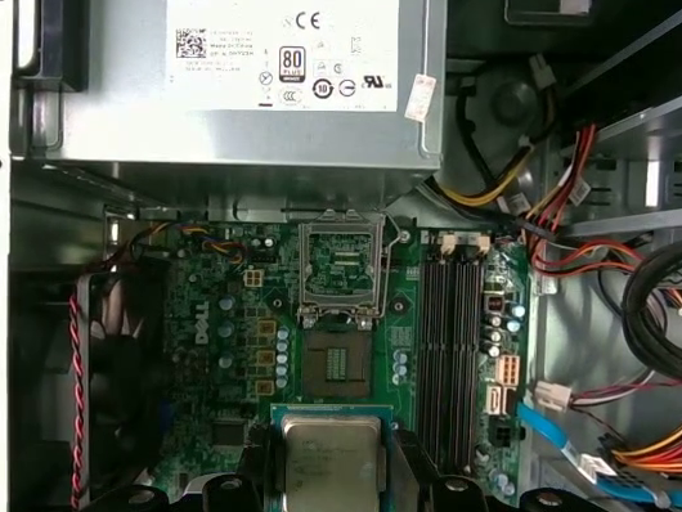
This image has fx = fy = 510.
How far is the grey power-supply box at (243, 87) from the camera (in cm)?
17.1
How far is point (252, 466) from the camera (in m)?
0.130
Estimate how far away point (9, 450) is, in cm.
16.2
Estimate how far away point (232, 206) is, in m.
0.308
